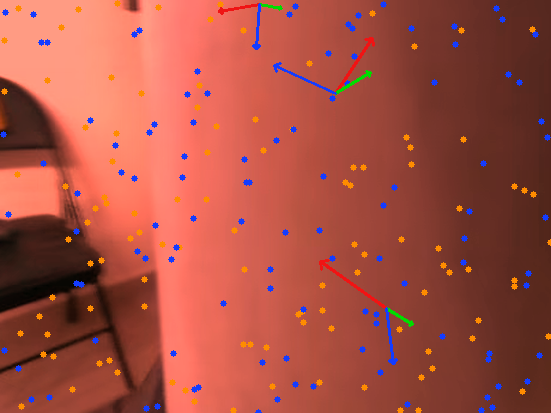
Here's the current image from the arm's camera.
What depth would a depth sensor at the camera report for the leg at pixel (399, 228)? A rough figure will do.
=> Around 39 mm.
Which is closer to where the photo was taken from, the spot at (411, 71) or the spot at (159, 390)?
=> The spot at (411, 71).
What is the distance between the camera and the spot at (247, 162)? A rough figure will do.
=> Around 40 mm.
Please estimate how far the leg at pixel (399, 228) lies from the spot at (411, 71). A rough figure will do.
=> Around 12 mm.
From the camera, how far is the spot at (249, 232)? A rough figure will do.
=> Around 42 mm.
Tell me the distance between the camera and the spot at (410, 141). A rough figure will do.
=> Around 38 mm.
